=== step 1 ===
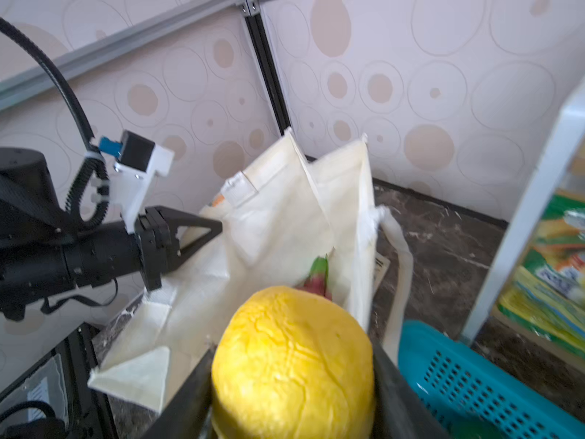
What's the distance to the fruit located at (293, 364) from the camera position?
6.6 cm
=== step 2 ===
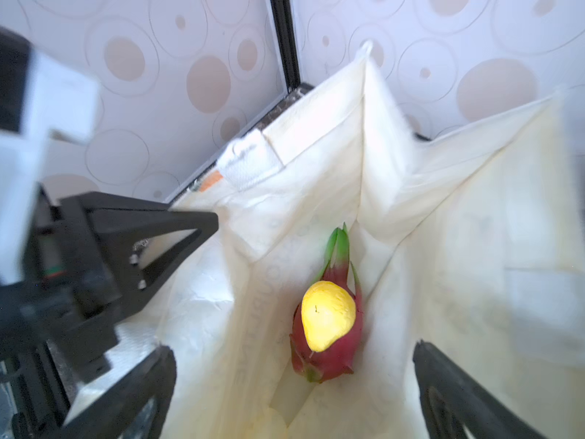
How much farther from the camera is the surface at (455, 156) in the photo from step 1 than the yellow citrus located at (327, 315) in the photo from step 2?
26.2 cm
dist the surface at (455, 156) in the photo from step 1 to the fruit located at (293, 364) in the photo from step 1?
56.7 cm
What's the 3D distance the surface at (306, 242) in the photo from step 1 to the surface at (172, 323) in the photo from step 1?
22.4 cm
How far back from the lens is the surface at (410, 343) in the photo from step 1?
31.9 cm
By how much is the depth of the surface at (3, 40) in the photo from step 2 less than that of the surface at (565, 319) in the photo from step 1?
12.7 cm
